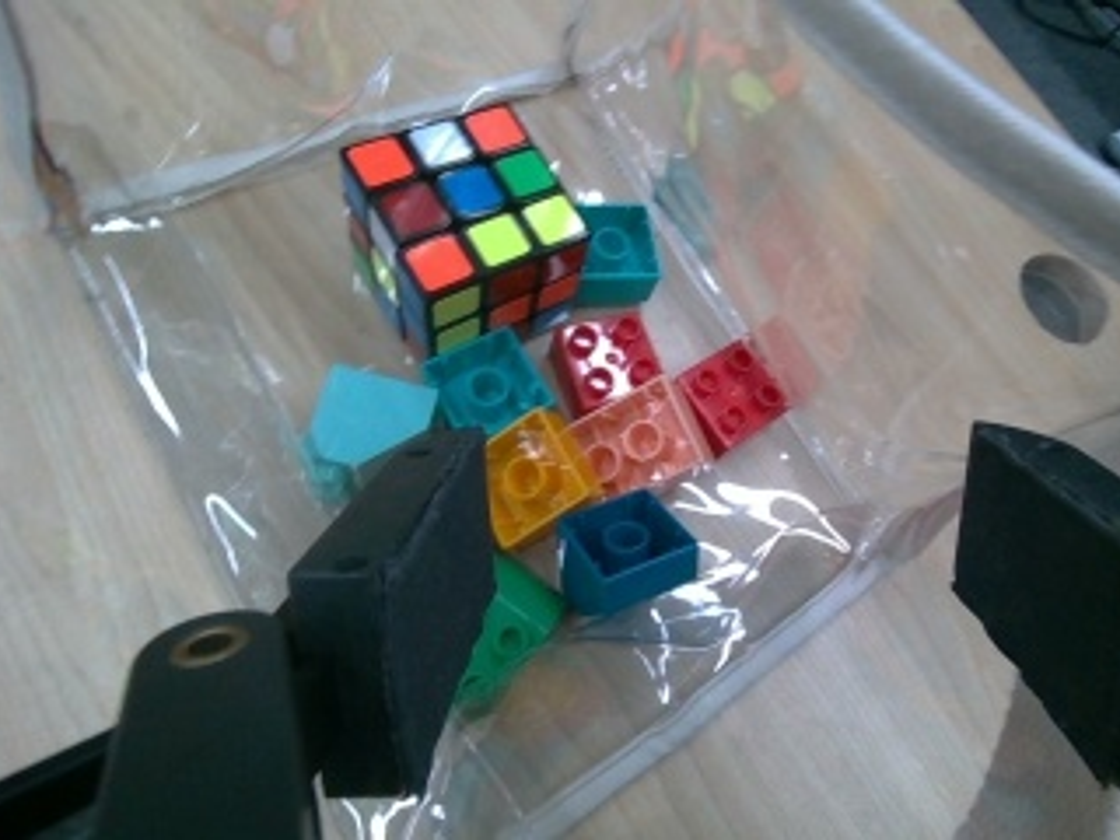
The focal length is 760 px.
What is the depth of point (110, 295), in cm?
24.1
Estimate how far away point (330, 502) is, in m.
0.23
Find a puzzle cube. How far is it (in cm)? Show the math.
Location: (467, 218)
Opposite edges: (440, 120), (493, 330)
Apparent size = sqrt((493 - 440)^2 + (330 - 120)^2) = 217 px
Real size ≈ 6.5 cm
Distance from the camera = focal length * real size / apparent size = 760 * 6.5 / 217 = 22.8 cm
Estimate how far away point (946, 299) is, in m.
0.34
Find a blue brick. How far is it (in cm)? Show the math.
Location: (484, 376)
Opposite edges: (471, 345), (507, 425)
Apparent size = sqrt((507 - 471)^2 + (425 - 345)^2) = 88 px
Real size ≈ 2.8 cm
Distance from the camera = focal length * real size / apparent size = 760 * 2.8 / 88 = 24.2 cm
